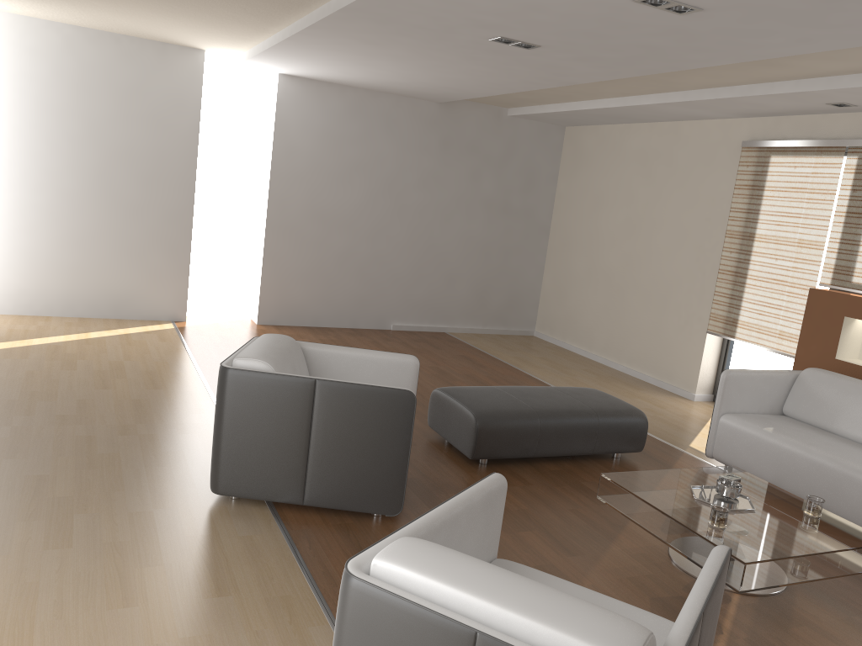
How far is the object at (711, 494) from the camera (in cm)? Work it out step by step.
Endpoints: (691, 491), (755, 508)
Actual size ~ 31.0 cm
Size in the image = sqrt((755 - 691)**2 + (508 - 491)**2) = 66 px
Focal length ~ 750 px
Depth = focal length * actual size / size in the image = 750 * 31.0 / 66 = 352.3 cm
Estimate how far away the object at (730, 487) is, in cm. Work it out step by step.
Endpoints: (715, 487), (742, 487)
Actual size ~ 12.6 cm
Size in the image = 742 - 715 = 27 px
Depth = focal length * actual size / size in the image = 750 * 12.6 / 27 = 350.0 cm
